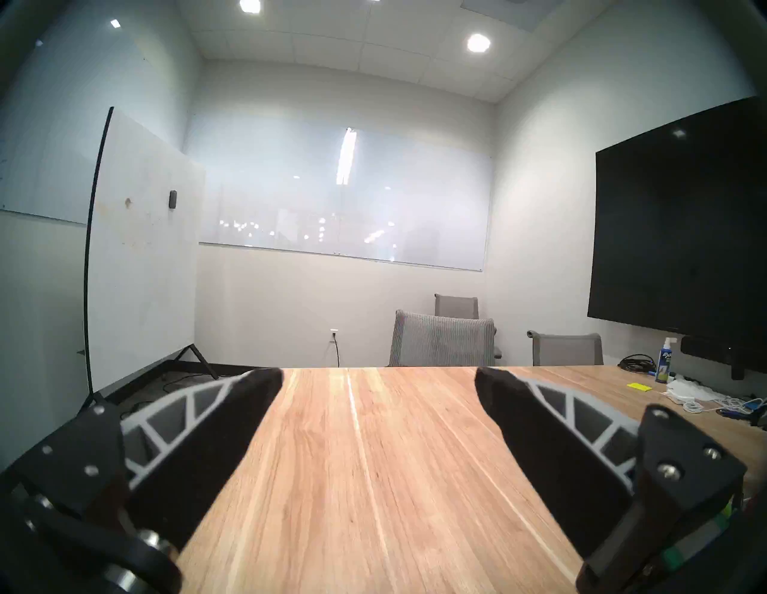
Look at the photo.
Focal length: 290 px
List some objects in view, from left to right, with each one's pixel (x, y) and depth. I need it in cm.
white rolling whiteboard: [143, 239], 161.6 cm
white rolling whiteboard: [271, 182], 259.6 cm
gray mesh chair: [418, 340], 130.4 cm
gray mesh chair: [457, 307], 284.0 cm
gray mesh chair: [548, 350], 126.9 cm
blue spray bottle: [662, 376], 94.1 cm

